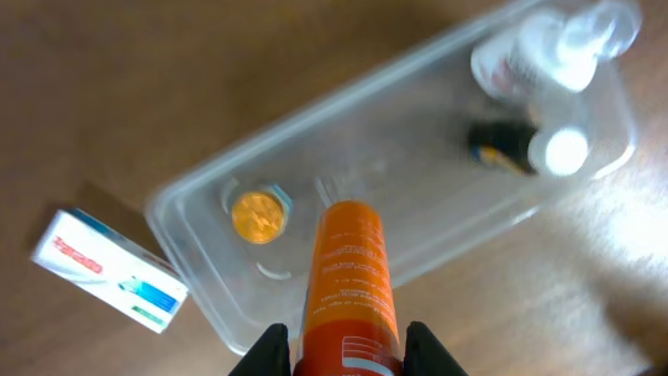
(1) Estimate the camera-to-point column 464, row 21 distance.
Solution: 35.0 centimeters
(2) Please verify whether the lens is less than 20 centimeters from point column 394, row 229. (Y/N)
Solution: N
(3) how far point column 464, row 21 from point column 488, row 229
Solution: 18.8 centimeters
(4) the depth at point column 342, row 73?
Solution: 35.4 centimeters
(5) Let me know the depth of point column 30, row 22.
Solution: 34.6 centimeters
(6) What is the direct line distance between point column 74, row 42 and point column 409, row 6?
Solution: 28.5 centimeters
